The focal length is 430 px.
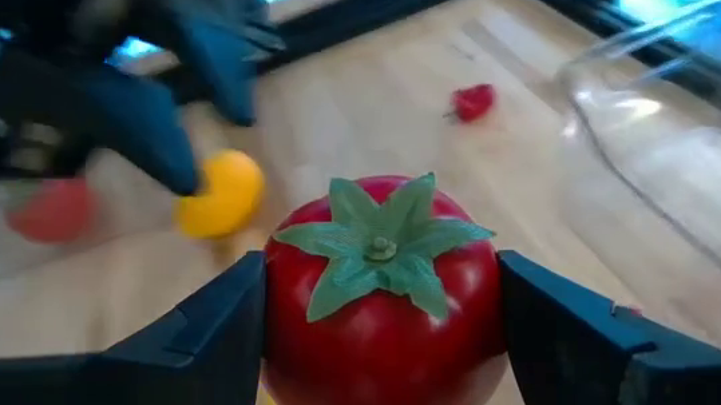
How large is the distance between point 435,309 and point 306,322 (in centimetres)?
2.8

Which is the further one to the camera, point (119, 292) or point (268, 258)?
point (119, 292)

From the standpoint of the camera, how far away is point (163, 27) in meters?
0.141

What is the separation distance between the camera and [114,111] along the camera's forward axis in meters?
0.158

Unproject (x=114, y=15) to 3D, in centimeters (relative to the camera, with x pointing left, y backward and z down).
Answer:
(9.4, -16.2, -7.2)

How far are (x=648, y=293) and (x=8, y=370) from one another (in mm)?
306

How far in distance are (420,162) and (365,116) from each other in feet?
0.284

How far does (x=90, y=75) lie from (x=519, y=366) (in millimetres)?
178

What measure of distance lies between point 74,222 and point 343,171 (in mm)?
238

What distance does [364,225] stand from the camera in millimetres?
107

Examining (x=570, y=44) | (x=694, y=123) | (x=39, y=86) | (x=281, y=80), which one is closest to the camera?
(x=39, y=86)

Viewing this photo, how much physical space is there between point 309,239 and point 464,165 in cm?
27.4

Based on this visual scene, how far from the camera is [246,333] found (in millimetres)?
80

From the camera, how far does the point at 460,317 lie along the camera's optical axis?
9.6cm

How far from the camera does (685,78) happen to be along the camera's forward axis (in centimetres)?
35.1

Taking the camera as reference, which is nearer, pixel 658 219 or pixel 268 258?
pixel 268 258

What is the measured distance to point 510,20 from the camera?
471 millimetres

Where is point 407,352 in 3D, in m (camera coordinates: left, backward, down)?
(-0.010, -0.092, 0.031)

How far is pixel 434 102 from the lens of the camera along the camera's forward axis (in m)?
0.416

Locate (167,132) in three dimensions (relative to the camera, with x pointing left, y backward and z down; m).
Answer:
(0.077, -0.172, -0.028)

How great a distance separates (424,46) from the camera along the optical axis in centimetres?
47.8

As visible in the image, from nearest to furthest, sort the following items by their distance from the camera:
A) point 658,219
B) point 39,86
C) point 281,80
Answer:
1. point 39,86
2. point 658,219
3. point 281,80

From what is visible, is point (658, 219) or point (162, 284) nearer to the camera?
point (658, 219)
